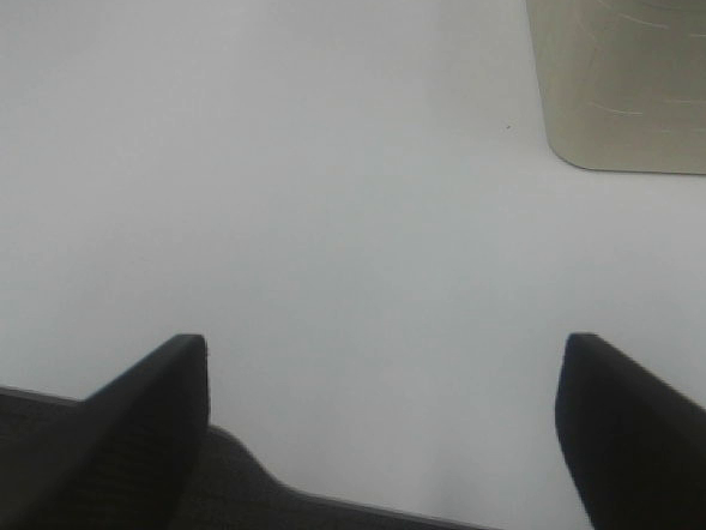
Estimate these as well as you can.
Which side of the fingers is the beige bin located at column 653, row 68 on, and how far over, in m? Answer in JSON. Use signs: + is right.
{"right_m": 0.16}

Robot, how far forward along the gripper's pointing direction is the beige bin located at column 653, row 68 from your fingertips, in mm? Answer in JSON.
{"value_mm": 246}

